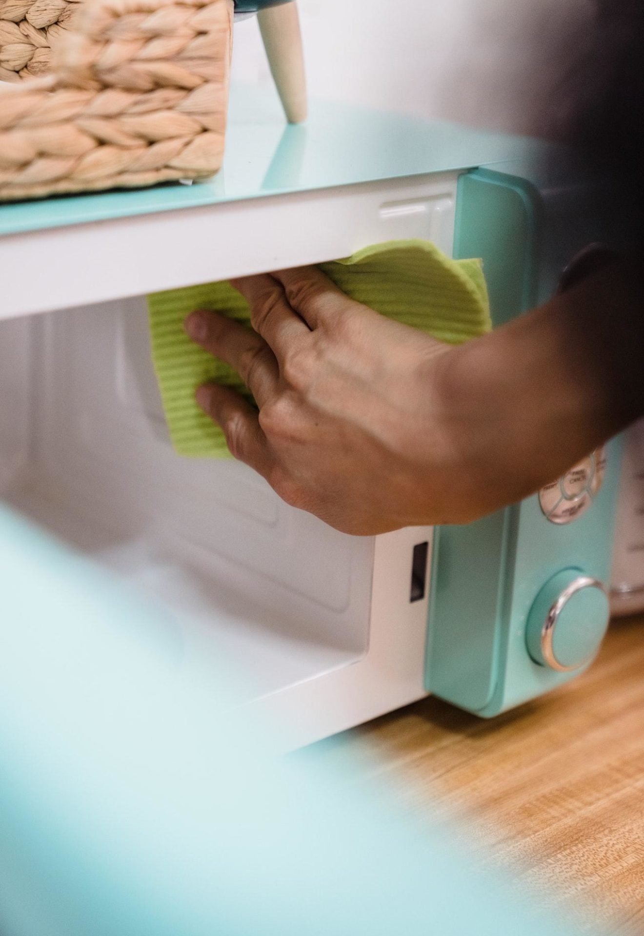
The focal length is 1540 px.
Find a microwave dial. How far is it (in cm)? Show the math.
Location: (567, 620)
Endpoints: (551, 668), (584, 575)
Apparent size = sqrt((584 - 551)^2 + (668 - 575)^2) = 99 px
True size ≈ 5.3 cm
Depth = focal length * true size / apparent size = 1540 * 5.3 / 99 = 82.4 cm
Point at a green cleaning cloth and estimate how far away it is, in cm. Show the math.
Location: (358, 277)
Endpoints: (156, 373), (479, 266)
Apparent size = sqrt((479 - 156)^2 + (373 - 266)^2) = 340 px
True size ≈ 15.8 cm
Depth = focal length * true size / apparent size = 1540 * 15.8 / 340 = 71.6 cm
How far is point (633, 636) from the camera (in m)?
0.973
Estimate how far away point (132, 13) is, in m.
0.618
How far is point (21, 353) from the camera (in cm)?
105.0
